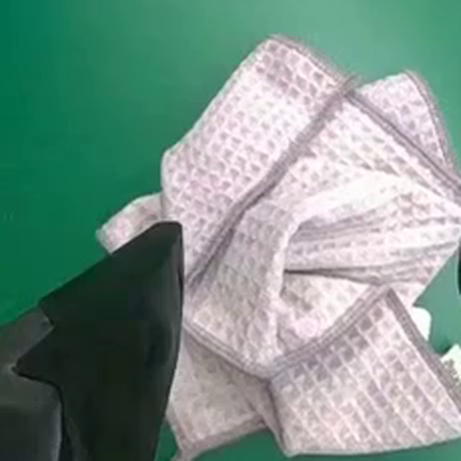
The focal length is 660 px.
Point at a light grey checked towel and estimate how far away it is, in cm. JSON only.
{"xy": [317, 197], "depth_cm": 27.4}
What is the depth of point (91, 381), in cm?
6.4
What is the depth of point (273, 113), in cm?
31.1
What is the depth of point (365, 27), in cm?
34.9
